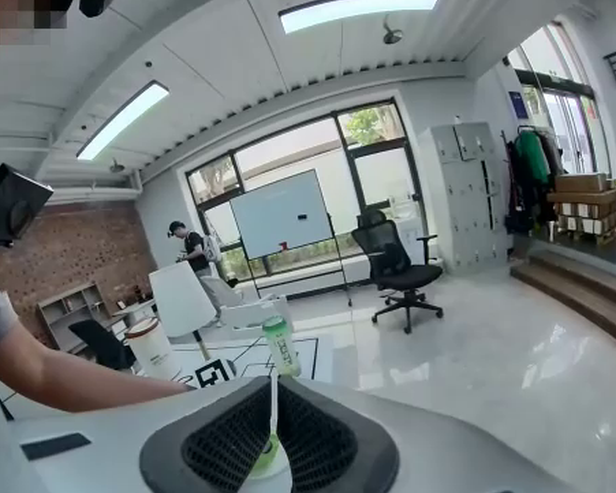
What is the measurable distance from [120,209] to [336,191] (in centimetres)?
359.8

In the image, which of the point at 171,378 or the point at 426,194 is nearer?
the point at 171,378

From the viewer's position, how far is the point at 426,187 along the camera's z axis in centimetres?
279.4

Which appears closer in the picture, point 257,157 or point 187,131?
point 187,131

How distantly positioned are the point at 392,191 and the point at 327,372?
7.979 ft

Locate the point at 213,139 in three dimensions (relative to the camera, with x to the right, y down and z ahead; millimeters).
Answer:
(-1327, -1621, 2734)

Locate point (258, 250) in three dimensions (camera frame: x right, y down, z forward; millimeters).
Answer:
(-658, 48, 2727)

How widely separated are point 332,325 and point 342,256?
53.56 inches

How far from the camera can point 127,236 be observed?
271.5 centimetres

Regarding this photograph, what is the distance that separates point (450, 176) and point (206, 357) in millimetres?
2903

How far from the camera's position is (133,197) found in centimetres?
276.9

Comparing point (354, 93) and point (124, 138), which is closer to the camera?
point (124, 138)

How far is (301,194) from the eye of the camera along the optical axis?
2.578 metres

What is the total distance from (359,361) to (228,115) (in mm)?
3345

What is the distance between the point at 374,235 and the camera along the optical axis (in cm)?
223.7

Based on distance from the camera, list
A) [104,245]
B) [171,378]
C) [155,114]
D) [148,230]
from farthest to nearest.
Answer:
[148,230]
[104,245]
[155,114]
[171,378]

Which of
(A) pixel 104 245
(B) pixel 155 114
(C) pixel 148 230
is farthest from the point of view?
(C) pixel 148 230

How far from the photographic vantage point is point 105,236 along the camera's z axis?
7.507ft

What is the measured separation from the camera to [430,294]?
224.7 cm

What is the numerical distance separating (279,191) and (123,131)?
2096mm

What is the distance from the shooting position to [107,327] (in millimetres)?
1670

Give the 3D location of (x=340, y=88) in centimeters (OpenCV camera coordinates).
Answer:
(49.7, -211.6, 250.4)

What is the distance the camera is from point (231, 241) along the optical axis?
3446 millimetres
